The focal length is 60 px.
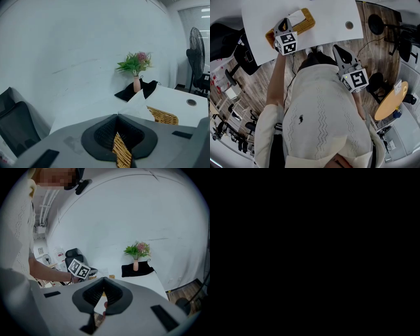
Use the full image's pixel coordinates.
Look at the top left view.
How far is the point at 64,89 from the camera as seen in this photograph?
1.297ft

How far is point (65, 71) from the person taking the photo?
1.232 ft

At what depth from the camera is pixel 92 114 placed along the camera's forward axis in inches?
14.24

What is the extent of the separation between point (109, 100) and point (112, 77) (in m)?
0.178

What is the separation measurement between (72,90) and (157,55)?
103.0cm

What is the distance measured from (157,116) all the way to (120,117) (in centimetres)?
12.9

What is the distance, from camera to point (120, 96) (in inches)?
17.44

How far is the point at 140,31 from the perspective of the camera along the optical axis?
0.462m

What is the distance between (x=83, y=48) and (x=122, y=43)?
11.98 inches

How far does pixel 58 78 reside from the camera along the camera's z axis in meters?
0.370

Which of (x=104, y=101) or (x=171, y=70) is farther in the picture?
(x=171, y=70)

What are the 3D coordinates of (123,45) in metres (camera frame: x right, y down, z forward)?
(0.149, -0.322, 0.452)

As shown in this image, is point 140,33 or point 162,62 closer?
point 140,33

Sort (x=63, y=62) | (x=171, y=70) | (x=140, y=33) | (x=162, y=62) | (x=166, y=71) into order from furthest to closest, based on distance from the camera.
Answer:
(x=171, y=70) → (x=166, y=71) → (x=162, y=62) → (x=140, y=33) → (x=63, y=62)

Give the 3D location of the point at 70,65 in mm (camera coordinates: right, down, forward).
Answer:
(-226, -118, 378)

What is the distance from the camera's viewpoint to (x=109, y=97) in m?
0.490

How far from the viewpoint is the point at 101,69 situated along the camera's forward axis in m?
0.443

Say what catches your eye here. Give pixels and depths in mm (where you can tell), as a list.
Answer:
- black cloth [127,92]: 444 mm
- tissue [137,104]
- standing fan [196,54]
